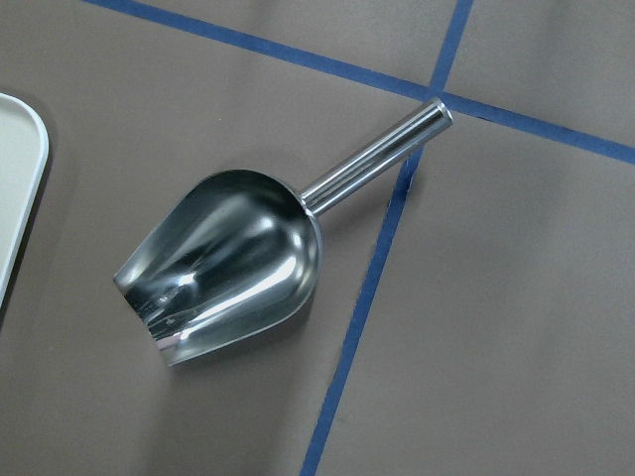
Prompt: Between the spot at [600, 59] and the spot at [347, 178], what's the distance? (in inches) Use a full sentence.
Response: The real-world distance between the spot at [600, 59] and the spot at [347, 178] is approximately 7.3 inches.

Prompt: depth from camera for the spot at [43, 376]
(in inches) Use a full sentence.
Response: The distance between the lens and the spot at [43, 376] is 12.8 inches.

Prompt: Give the depth of the spot at [563, 283] relative to the camera. (in inches) Use a full sentence.
Response: The distance from the camera to the spot at [563, 283] is 11.6 inches.

Prompt: the depth at the spot at [360, 423]? (in inches) Use a full sentence.
Response: Judging by eye, the spot at [360, 423] is 12.1 inches from the camera.

Prompt: ok so the spot at [347, 178] and the spot at [227, 115], which one is further away from the camera in this shot
Use a full sentence.
Response: Of the two, the spot at [347, 178] and the spot at [227, 115], the farther is the spot at [227, 115].

